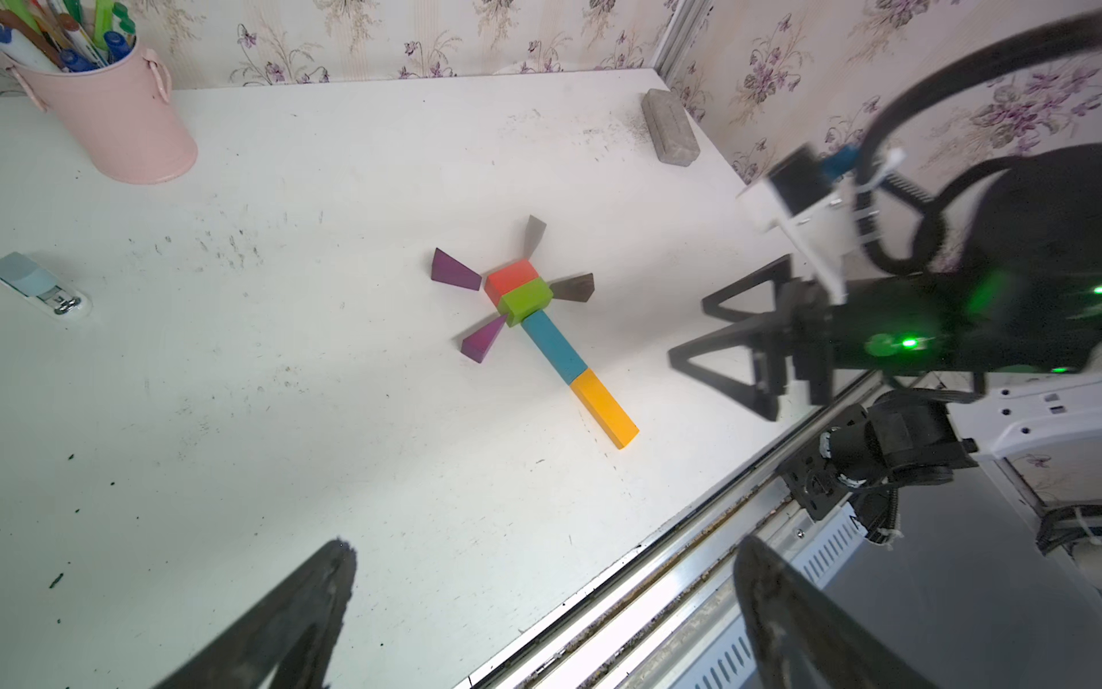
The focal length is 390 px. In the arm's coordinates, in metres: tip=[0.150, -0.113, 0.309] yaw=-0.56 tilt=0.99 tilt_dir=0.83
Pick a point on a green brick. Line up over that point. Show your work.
Green brick: pixel (530, 297)
Where the gripper would land: (457, 563)
Gap right in the picture ≈ 0.058 m
Gap up in the picture ≈ 0.262 m
Picture right, in the arm's axes = (cos(yaw), sin(yaw)) = (cos(-0.56), sin(-0.56)) = (0.847, -0.531)
Picture up, in the arm's axes = (-sin(yaw), cos(yaw)) = (0.531, 0.847)
Move = gap right × picture right + gap up × picture up = 0.058 × (0.847, -0.531) + 0.262 × (0.531, 0.847) = (0.188, 0.191) m
Target = tip + move = (0.150, -0.113) + (0.188, 0.191) = (0.338, 0.078) m
Length of the move = √(0.188² + 0.191²) = 0.268 m
Lined up already (within 0.02 m)? 0.268 ≥ 0.02, so no
